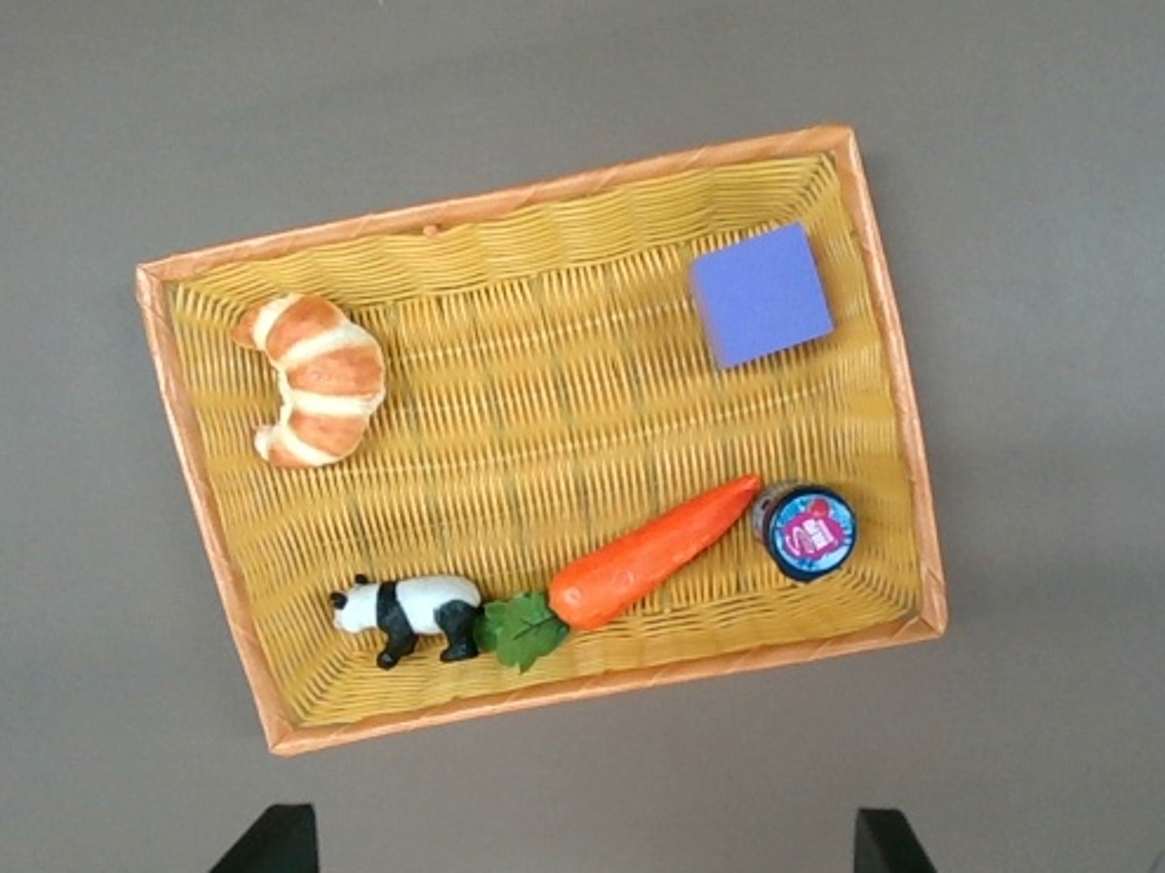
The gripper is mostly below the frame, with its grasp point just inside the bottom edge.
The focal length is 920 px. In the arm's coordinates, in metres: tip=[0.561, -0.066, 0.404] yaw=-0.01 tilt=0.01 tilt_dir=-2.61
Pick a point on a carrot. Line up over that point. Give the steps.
Carrot: pixel (601, 584)
Where the gripper would land: (632, 565)
Gap right in the picture: about -0.018 m
Gap up in the picture: about -0.010 m
Picture right, in the arm's axes = (cos(yaw), sin(yaw)) = (cos(-0.01), sin(-0.01)) = (1.000, -0.010)
Picture up, in the arm's axes = (-sin(yaw), cos(yaw)) = (0.010, 1.000)
Move = gap right * picture right + gap up * picture up = -0.018 * (1.000, -0.010) + (-0.010) * (0.010, 1.000) = (-0.018, -0.010) m
Target = tip + move = (0.561, -0.066) + (-0.018, -0.010) = (0.543, -0.076) m
Length of the move = sqrt((-0.018)^2 + (-0.010)^2) = 0.021 m
Lined up before moving (within 0.02 m)? 0.021 >= 0.02, so no
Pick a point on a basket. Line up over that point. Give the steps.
Basket: pixel (558, 408)
Where the gripper would land: (632, 565)
Gap right in the picture: about -0.043 m
Gap up in the picture: about 0.093 m
Picture right, in the arm's axes = (cos(yaw), sin(yaw)) = (cos(-0.01), sin(-0.01)) = (1.000, -0.010)
Picture up, in the arm's axes = (-sin(yaw), cos(yaw)) = (0.010, 1.000)
Move = gap right * picture right + gap up * picture up = -0.043 * (1.000, -0.010) + 0.093 * (0.010, 1.000) = (-0.042, 0.093) m
Target = tip + move = (0.561, -0.066) + (-0.042, 0.093) = (0.519, 0.027) m
Length of the move = sqrt((-0.042)^2 + 0.093^2) = 0.102 m
Lined up before moving (within 0.02 m)? 0.102 >= 0.02, so no
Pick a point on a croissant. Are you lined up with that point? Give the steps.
Croissant: pixel (330, 361)
Where the gripper would land: (632, 565)
Gap right in the picture: about -0.164 m
Gap up in the picture: about 0.120 m
Picture right, in the arm's axes = (cos(yaw), sin(yaw)) = (cos(-0.01), sin(-0.01)) = (1.000, -0.010)
Picture up, in the arm's axes = (-sin(yaw), cos(yaw)) = (0.010, 1.000)
Move = gap right * picture right + gap up * picture up = -0.164 * (1.000, -0.010) + 0.120 * (0.010, 1.000) = (-0.163, 0.122) m
Target = tip + move = (0.561, -0.066) + (-0.163, 0.122) = (0.398, 0.056) m
Length of the move = sqrt((-0.163)^2 + 0.122^2) = 0.204 m
Lined up (within 0.02 m)? 0.204 >= 0.02, so no
